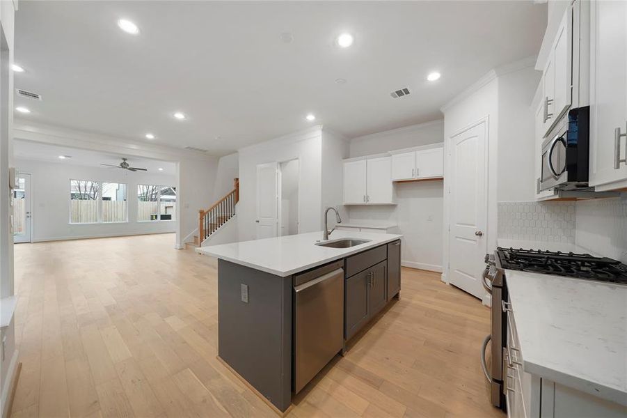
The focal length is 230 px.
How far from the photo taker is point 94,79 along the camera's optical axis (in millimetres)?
2977

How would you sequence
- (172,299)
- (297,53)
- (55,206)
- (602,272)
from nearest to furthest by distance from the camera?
(602,272)
(297,53)
(172,299)
(55,206)

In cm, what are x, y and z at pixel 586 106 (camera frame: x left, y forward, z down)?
(-122, 102, -46)

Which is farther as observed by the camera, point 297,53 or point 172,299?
point 172,299

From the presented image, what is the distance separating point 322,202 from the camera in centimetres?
470

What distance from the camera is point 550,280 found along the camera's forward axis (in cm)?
115

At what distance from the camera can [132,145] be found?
5797mm

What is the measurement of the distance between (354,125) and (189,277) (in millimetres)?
4291

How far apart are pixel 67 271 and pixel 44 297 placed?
1.61 m

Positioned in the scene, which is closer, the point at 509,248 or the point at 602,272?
the point at 602,272

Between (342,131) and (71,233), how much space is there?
34.1 ft

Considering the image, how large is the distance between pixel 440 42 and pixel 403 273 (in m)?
3.53

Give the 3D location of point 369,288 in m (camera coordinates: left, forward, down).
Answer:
(-0.56, 2.27, 0.80)

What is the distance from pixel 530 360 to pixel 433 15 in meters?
2.57

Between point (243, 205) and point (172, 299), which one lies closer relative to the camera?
point (172, 299)

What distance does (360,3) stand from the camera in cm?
187

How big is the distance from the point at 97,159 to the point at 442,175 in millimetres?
10152

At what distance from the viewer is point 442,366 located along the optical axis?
1793 millimetres

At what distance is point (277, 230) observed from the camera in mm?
5543

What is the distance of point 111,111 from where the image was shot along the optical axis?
13.2 ft

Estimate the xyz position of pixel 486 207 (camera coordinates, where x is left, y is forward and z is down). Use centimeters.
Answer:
(-220, 288, -1)

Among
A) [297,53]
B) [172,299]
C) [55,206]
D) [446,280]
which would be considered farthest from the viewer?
[55,206]

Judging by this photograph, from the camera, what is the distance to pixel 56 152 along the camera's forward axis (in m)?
6.69
